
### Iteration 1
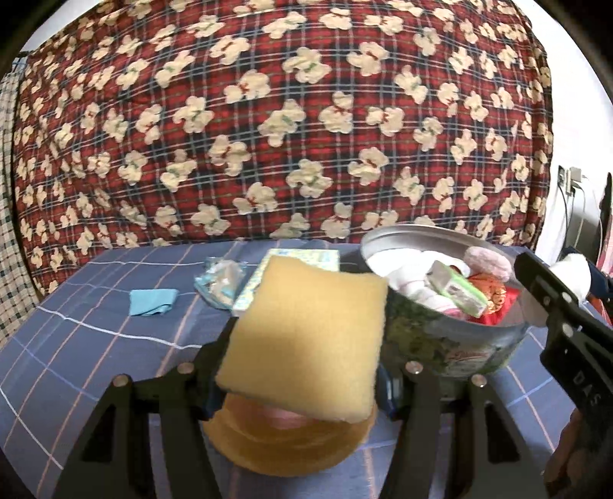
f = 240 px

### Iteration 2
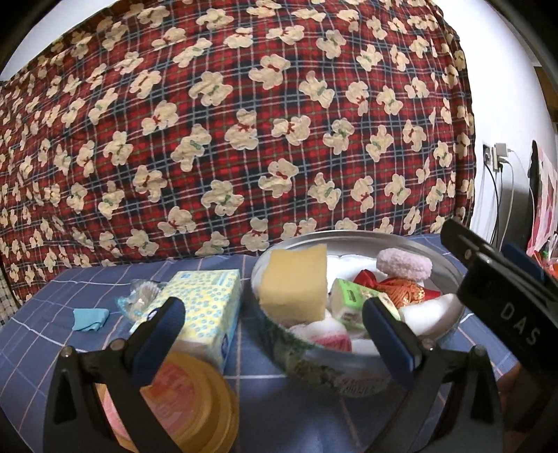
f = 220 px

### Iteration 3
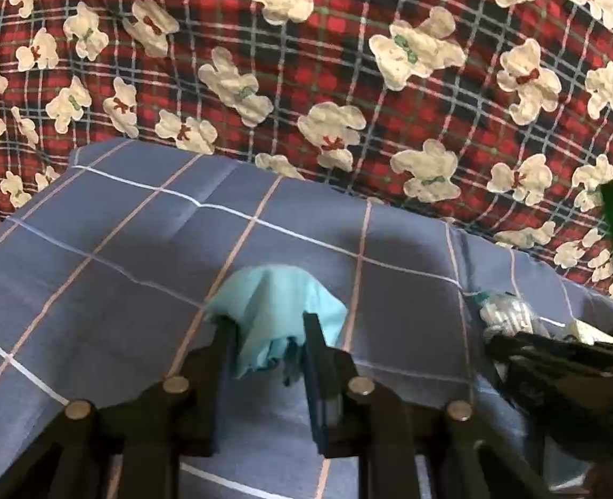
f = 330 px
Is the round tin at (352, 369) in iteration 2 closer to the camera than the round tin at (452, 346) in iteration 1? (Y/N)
Y
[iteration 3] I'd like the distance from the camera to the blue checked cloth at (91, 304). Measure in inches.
approx. 6.5 inches
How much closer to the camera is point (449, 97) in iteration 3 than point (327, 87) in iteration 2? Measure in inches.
4.1 inches
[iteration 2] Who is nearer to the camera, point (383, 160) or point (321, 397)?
point (321, 397)
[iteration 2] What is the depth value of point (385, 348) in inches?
approx. 3.0 inches
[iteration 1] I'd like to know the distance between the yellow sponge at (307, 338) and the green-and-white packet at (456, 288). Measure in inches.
approx. 7.4 inches
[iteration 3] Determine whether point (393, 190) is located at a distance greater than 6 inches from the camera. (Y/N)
Y
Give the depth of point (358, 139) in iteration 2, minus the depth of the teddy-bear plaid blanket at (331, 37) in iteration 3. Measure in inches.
6.9 inches
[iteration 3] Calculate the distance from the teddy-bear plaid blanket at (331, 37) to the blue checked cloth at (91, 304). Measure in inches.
approx. 10.0 inches
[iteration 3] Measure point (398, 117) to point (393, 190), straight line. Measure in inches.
approx. 3.1 inches
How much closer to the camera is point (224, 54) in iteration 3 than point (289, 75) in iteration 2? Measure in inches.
2.8 inches
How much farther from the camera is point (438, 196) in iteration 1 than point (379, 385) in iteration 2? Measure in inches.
11.9 inches
